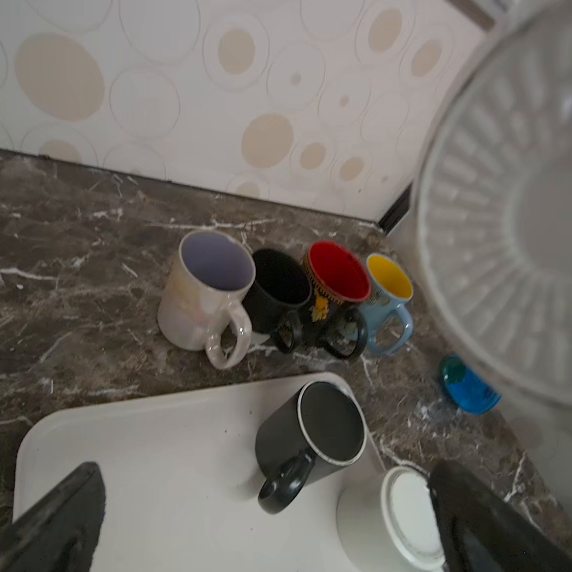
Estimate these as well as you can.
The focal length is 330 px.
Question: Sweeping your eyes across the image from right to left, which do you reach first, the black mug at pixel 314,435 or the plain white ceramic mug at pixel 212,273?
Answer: The black mug

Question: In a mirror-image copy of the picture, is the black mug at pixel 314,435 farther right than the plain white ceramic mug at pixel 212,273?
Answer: No

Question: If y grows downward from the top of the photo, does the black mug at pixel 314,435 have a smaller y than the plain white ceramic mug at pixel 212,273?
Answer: No

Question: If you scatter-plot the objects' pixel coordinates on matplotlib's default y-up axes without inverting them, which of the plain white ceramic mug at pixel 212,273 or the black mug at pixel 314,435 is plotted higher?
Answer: The black mug

